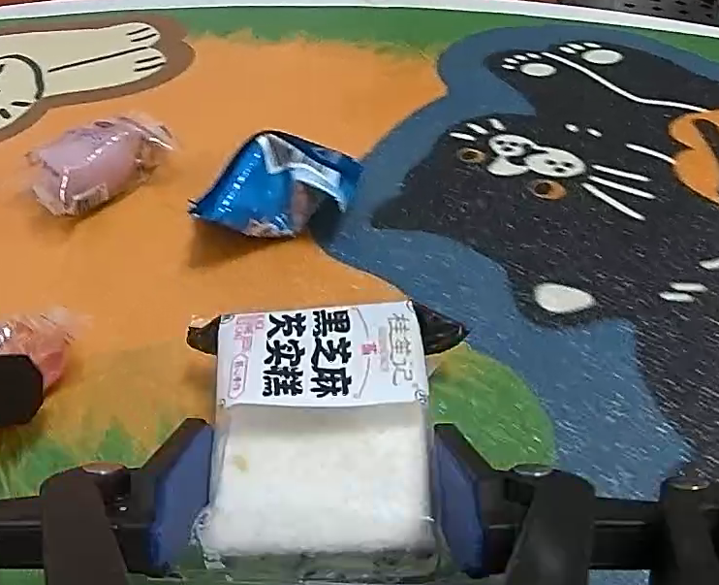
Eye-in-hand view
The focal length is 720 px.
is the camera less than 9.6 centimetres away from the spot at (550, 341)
no
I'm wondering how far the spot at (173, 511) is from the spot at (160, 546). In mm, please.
10 millimetres
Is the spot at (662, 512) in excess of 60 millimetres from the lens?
yes
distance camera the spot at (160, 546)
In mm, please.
94 millimetres
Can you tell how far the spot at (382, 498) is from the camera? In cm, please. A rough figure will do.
12 centimetres
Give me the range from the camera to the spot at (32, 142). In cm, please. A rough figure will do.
32 centimetres
